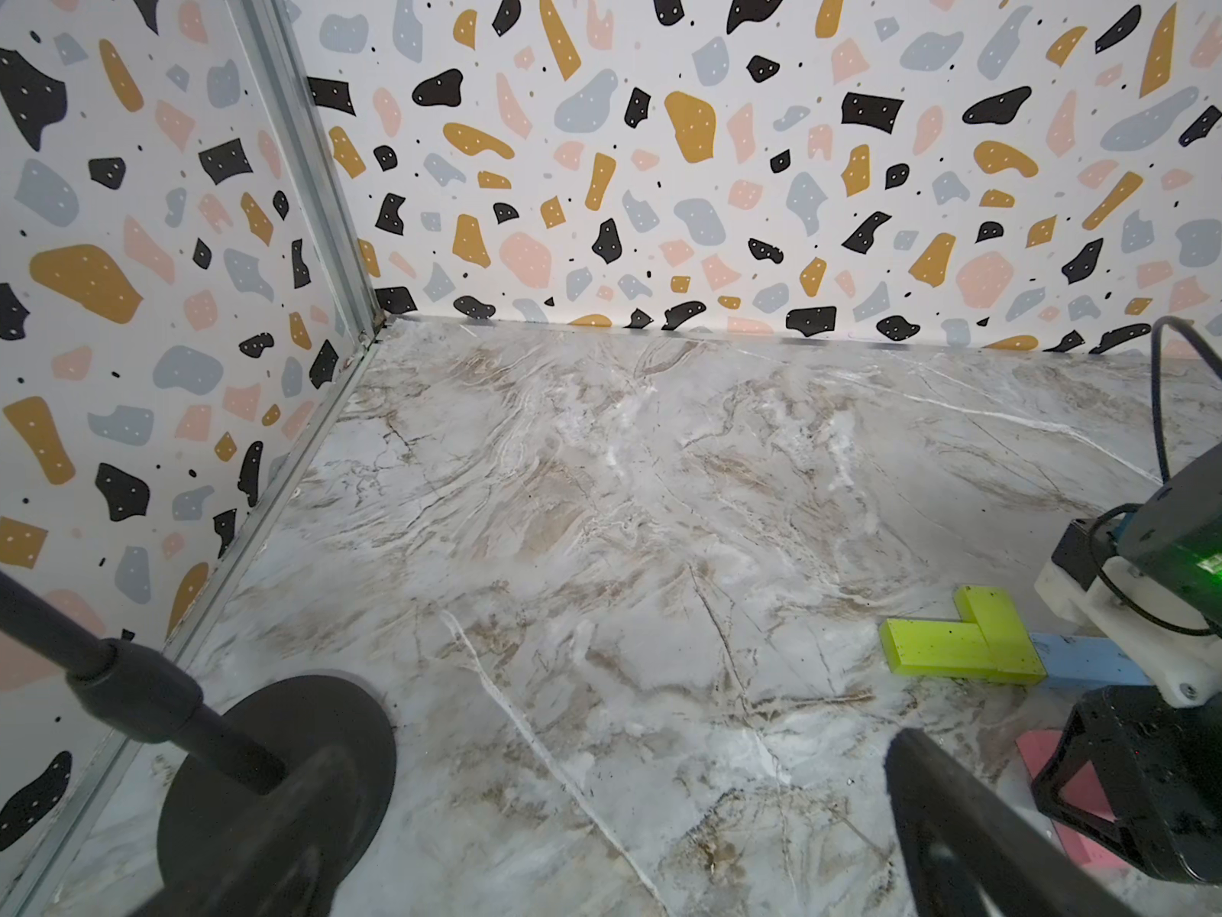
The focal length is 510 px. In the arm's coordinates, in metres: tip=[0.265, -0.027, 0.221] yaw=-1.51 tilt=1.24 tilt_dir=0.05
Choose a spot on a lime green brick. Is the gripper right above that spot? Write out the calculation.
Lime green brick: at (986, 606)
Spot straight below the gripper: (591, 915)
Offset right in the image ≈ 0.260 m
Offset up in the image ≈ 0.147 m
Image right, in the arm's axes = (cos(yaw), sin(yaw)) = (cos(-1.51), sin(-1.51)) = (0.061, -0.998)
Image up, in the arm's axes = (-sin(yaw), cos(yaw)) = (0.998, 0.061)
Move = offset right × image right + offset up × image up = 0.260 × (0.061, -0.998) + 0.147 × (0.998, 0.061) = (0.163, -0.251) m
New position = tip + move = (0.265, -0.027) + (0.163, -0.251) = (0.428, -0.278) m
Distance to move = √(0.163² + (-0.251)²) = 0.299 m
Lined up (within 0.02 m)? 0.299 ≥ 0.02, so no
